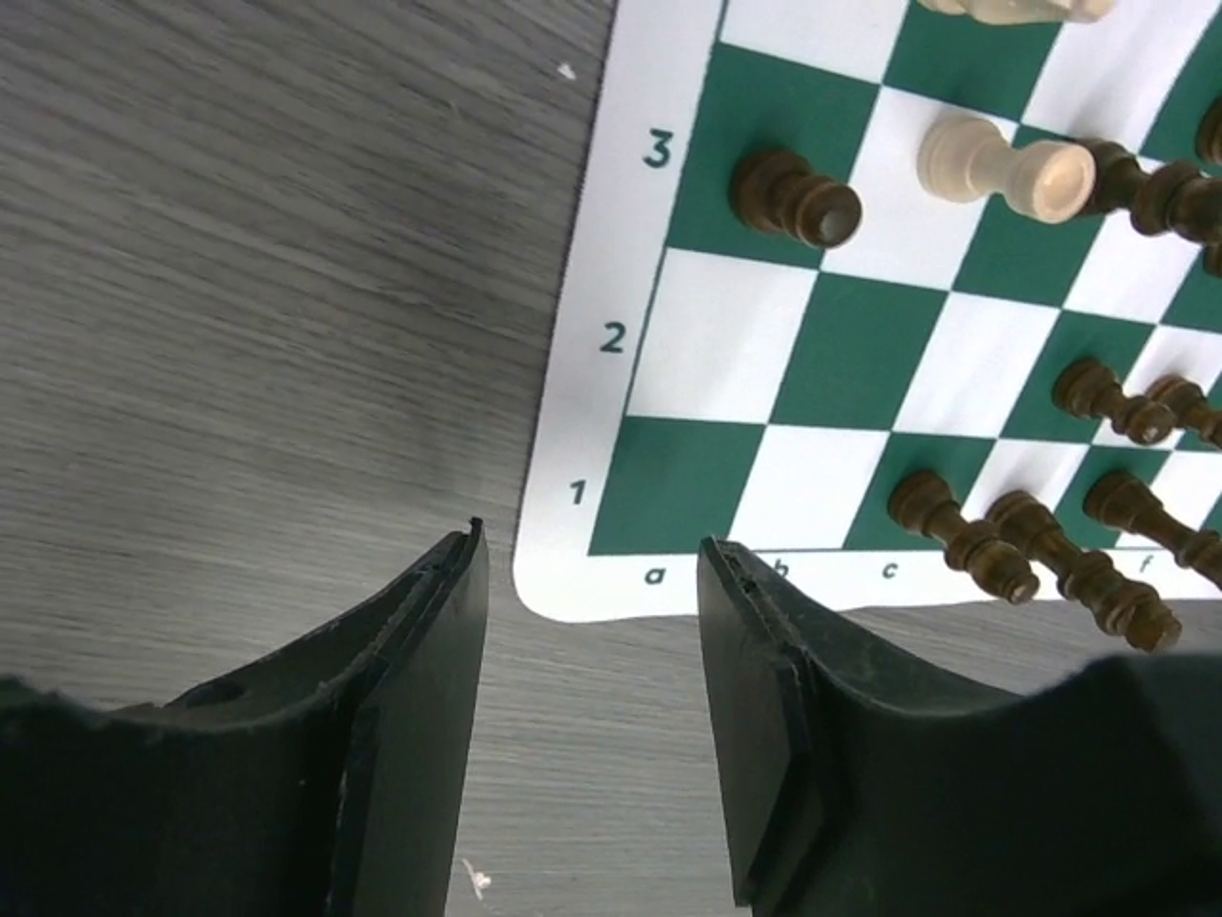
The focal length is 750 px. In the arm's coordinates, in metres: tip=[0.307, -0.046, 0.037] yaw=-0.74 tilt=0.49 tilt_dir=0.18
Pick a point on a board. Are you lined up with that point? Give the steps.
Board: pixel (749, 386)
Spot straight below the gripper: (562, 492)
Error right in the image ≈ 0.044 m
Error up in the image ≈ 0.020 m
Image right, in the arm's axes = (cos(yaw), sin(yaw)) = (cos(-0.74), sin(-0.74)) = (0.738, -0.674)
Image up, in the arm's axes = (-sin(yaw), cos(yaw)) = (0.674, 0.738)
Move = error right × image right + error up × image up = 0.044 × (0.738, -0.674) + 0.020 × (0.674, 0.738) = (0.046, -0.015) m
Goal = tip + move = (0.307, -0.046) + (0.046, -0.015) = (0.353, -0.061) m
Length of the move = √(0.046² + (-0.015)²) = 0.048 m
Lined up (within 0.02 m)? 0.048 ≥ 0.02, so no
